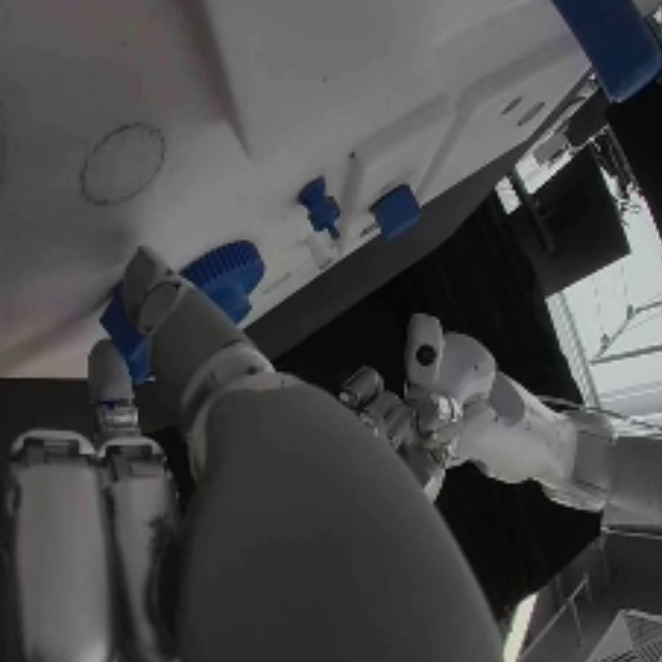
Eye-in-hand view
Measured in 3D, the distance from the spot at [490, 493] to the spot at [499, 291] is 0.60m.
The distance between the lens and the spot at [379, 253] is 0.43m.
Measured from the camera, the farther of the spot at [215, 147] and the spot at [511, 244] is the spot at [511, 244].
The picture puts the spot at [39, 253] at a depth of 0.09m.
The distance from the camera to the spot at [490, 493] is 1.40m.
As the crow flies, the spot at [379, 253] to the spot at [215, 147] is 0.33m.
A straight line from the spot at [511, 244] to the spot at [39, 253] would be 1.68m long.
The distance between the camera and the spot at [499, 291] comes out to 1.53m.
